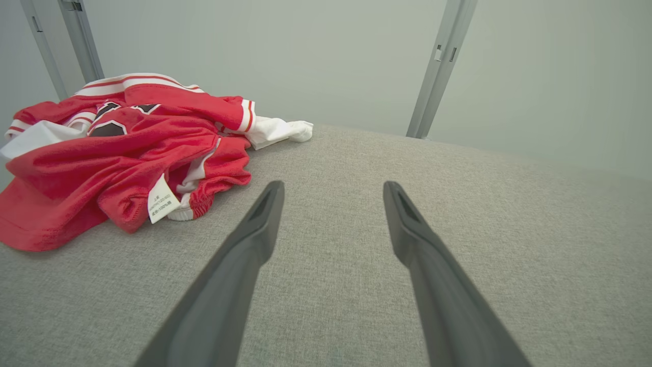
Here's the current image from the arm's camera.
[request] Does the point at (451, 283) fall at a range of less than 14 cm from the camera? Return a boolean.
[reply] True
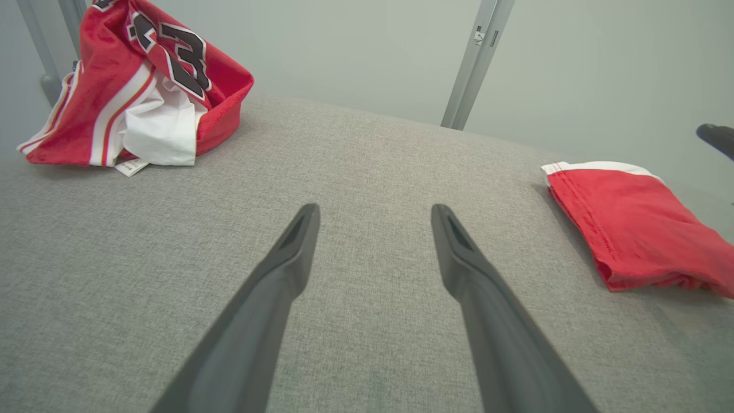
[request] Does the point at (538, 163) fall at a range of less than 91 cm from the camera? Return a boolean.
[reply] True
